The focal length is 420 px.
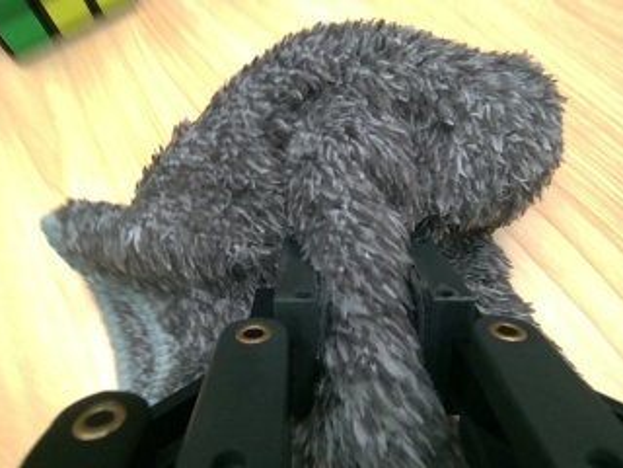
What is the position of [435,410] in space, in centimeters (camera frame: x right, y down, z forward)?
(2.1, 2.9, 7.0)

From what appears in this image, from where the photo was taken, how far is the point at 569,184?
14.2cm

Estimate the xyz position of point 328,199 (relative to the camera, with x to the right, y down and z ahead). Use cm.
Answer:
(0.3, -0.7, 8.5)

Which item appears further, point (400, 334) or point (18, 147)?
point (18, 147)

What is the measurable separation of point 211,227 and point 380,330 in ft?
0.143

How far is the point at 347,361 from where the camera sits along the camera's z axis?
2.84 inches

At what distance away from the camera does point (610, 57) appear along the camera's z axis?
169 millimetres

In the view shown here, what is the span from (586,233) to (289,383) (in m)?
0.118

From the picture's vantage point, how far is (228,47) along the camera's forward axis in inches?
7.04

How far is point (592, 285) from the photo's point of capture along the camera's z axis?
12.5 cm

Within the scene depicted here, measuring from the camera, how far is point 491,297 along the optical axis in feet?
0.315

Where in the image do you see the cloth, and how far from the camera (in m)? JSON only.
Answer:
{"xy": [345, 184], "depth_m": 0.086}

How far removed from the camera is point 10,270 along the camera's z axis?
0.134 meters

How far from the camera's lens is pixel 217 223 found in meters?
0.094

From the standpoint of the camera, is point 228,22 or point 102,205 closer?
point 102,205

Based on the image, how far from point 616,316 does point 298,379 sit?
102 mm

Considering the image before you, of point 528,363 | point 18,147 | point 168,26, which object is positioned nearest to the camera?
point 528,363

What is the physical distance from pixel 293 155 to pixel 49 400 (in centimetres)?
9.5
